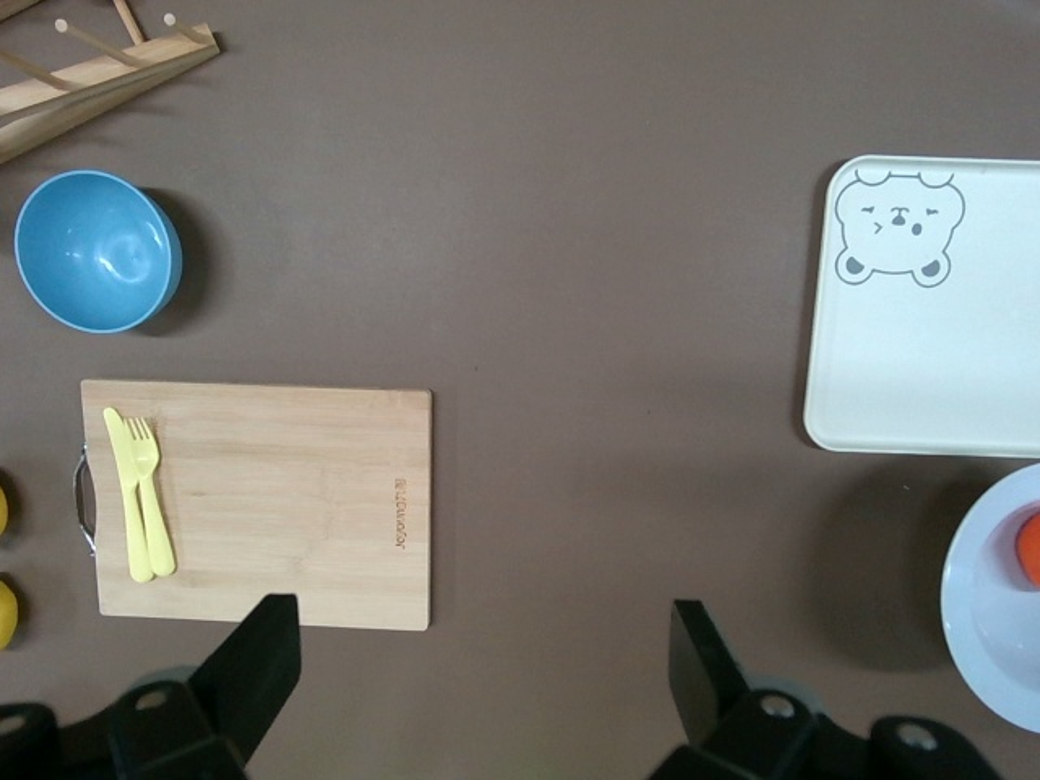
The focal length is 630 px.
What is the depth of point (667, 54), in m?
0.546
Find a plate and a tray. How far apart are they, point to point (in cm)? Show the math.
Plate: at (992, 605), depth ≈ 60.5 cm
Tray: at (927, 325), depth ≈ 57.7 cm
Offset across the image ≈ 28.0 cm
Depth offset = 60.5 - 57.7 = 2.8 cm
Distance = sqrt(offset across the image^2 + depth offset^2) = sqrt(28.0^2 + 2.8^2) = 28.1 cm
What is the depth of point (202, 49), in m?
0.534
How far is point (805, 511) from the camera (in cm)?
60.7
